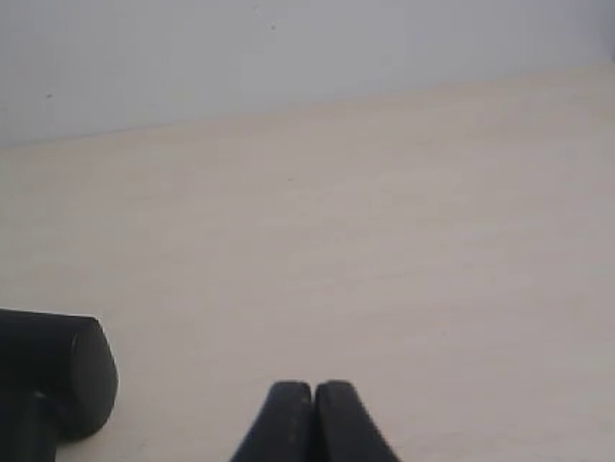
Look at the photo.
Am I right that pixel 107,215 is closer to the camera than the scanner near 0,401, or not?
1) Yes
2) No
2) No
